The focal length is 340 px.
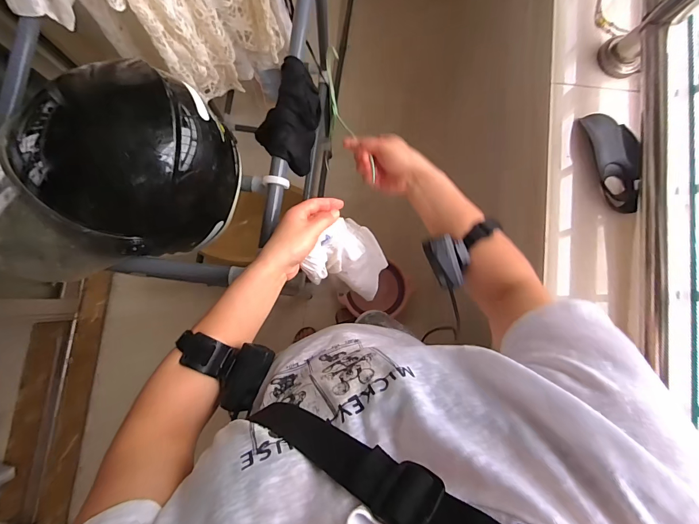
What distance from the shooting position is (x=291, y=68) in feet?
1.741

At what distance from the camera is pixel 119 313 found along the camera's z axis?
1496mm

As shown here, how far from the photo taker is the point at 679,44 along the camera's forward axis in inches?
20.48

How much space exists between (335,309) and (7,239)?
3.682 feet

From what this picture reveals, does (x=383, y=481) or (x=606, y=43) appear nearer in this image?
(x=383, y=481)

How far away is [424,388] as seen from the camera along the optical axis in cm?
26.4

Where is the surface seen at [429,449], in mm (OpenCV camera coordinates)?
(51, 119, 217)

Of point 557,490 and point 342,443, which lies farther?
point 342,443

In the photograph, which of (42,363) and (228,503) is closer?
(228,503)

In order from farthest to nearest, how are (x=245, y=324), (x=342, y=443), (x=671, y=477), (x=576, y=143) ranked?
(x=576, y=143), (x=245, y=324), (x=342, y=443), (x=671, y=477)

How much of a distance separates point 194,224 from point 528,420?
18.69 inches

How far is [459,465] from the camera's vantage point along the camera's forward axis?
200 mm

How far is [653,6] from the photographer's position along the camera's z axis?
0.488 meters

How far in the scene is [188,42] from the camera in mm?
668

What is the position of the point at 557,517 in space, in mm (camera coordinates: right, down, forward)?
(102, 125, 167)

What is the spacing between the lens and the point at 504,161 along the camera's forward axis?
0.724 m

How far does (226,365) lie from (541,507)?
0.307 metres

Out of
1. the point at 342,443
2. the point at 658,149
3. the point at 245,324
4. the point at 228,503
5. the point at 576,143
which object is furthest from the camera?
the point at 576,143

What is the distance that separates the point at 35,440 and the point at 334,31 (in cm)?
232.2

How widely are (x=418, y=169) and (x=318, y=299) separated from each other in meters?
1.053

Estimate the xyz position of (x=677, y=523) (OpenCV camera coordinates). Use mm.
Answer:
(151, 120, 157)

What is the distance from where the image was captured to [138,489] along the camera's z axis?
0.930ft
